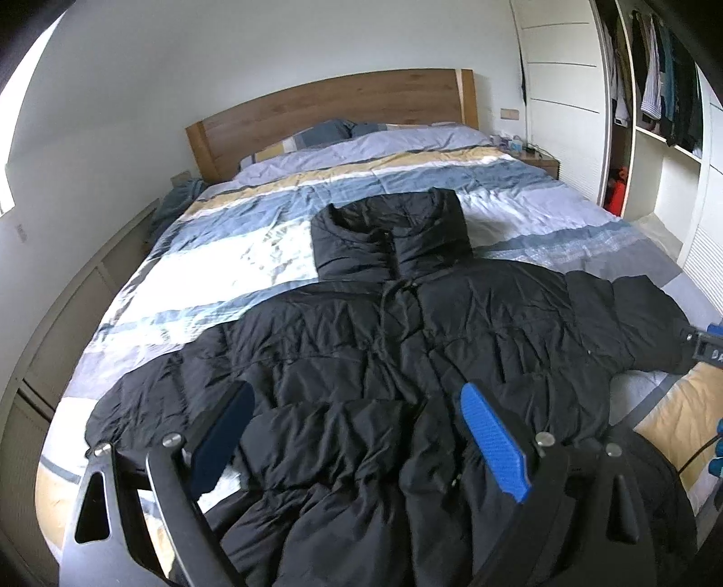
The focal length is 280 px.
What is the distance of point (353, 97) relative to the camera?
133.1 cm

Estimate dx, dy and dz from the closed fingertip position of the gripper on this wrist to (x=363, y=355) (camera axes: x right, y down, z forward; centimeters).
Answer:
(0.7, 3.1, 22.0)

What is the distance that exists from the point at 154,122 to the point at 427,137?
176.2 cm

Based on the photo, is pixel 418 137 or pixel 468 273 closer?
pixel 468 273

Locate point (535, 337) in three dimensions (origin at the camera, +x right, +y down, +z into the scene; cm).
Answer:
(23.2, 4.4, 31.0)

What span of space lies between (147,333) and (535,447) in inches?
27.43

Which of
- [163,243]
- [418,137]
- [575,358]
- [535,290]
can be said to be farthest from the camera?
[418,137]

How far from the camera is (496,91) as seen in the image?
1.35m

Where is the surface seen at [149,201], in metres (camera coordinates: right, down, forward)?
(-1.467, -0.722, 1.448)

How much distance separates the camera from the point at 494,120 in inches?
59.21

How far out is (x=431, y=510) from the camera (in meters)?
0.18

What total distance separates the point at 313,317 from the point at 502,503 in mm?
328

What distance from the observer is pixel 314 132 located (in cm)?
138.3

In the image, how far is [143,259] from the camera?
140.3cm

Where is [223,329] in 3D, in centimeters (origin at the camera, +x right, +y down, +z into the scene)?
(-22.2, 4.2, 41.7)

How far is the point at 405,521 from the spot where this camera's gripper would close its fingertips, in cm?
15.9

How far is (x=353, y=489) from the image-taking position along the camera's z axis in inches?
8.32

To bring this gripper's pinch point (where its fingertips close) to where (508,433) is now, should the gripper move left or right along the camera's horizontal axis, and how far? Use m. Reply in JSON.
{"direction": "right", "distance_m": 0.048}

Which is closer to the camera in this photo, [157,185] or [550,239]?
[550,239]

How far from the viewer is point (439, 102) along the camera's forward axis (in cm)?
137.3

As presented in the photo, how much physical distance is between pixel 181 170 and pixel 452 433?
6.773 ft

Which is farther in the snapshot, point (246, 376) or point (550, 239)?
point (550, 239)

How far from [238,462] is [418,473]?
0.19 metres

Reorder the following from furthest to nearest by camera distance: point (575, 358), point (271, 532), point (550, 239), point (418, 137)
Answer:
point (418, 137) → point (550, 239) → point (575, 358) → point (271, 532)

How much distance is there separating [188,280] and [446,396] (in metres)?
0.68

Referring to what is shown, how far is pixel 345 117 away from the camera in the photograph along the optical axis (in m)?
1.41

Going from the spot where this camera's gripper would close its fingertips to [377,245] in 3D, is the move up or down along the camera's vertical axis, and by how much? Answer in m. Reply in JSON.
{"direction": "up", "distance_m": 0.134}
